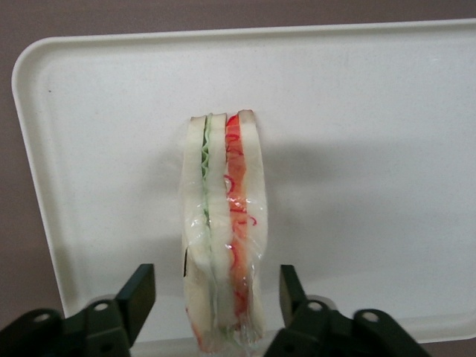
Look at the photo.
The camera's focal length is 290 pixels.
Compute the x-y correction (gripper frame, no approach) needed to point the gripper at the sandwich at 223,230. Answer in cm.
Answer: right: 0.3, up: 2.6
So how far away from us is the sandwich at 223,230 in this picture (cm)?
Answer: 15.9
